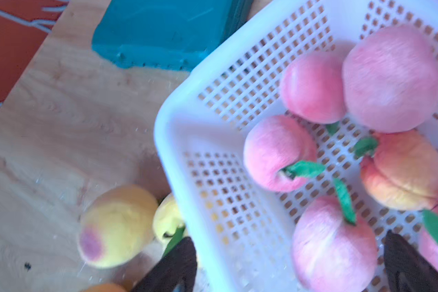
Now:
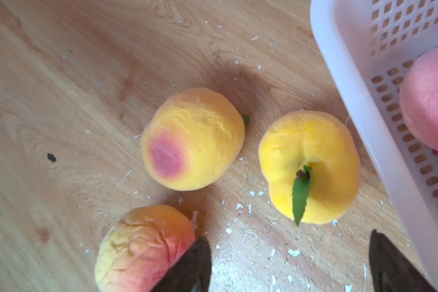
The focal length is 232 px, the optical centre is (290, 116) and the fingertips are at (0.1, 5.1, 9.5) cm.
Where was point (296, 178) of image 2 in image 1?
[172, 236]
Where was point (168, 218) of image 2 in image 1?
[103, 291]
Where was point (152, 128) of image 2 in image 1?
[80, 226]
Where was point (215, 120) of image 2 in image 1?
[123, 208]
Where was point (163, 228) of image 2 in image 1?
out of view
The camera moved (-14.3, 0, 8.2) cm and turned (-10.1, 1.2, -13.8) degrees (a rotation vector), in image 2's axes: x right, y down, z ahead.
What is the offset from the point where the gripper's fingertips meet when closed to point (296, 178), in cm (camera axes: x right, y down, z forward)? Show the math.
Same point in image 1: (172, 236)
Lens distortion: small
With the camera's turn undone = (172, 236) rotated by (10.1, -1.2, 13.8) degrees = (154, 160)
Parallax in x = 154 - 296 = -142 px
Pixels from centre = 154 - 290 = -136 px
Depth = (focal length · move right - pixels from centre · move ahead) / parallax = (232 · (-14.3) - (-136) · 8.2) / (-142) = (-3317.6 - (-1115.2)) / (-142) = -2202.4 / (-142) = 15.5 cm
Right of the camera ≈ 0.4 cm
Down from the camera ≈ 3.9 cm
Offset = (right, down, depth) - fingertips = (0.4, 3.9, 15.5) - (0.1, 5.1, 9.5) = (0.3, -1.2, 6.0) cm
Would the fingertips close on that exact spot? no
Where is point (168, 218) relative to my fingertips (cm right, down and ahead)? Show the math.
Same point in image 1: (103, 291)
Lens distortion: small
With the camera's turn undone = (103, 291) rotated by (10.1, -1.2, 13.8) degrees = (83, 192)
Parallax in x = 83 - 168 = -85 px
Pixels from centre = 83 - 290 = -207 px
Depth = (focal length · move right - pixels from centre · move ahead) / parallax = (232 · (-14.3) - (-207) · 8.2) / (-85) = (-3317.6 - (-1697.4)) / (-85) = -1620.2 / (-85) = 19.1 cm
Right of the camera ≈ -10.1 cm
Down from the camera ≈ 7.9 cm
Offset = (right, down, depth) - fingertips = (-10.1, 7.9, 19.1) - (0.1, 5.1, 9.5) = (-10.2, 2.8, 9.6) cm
Would the fingertips close on that exact spot? no
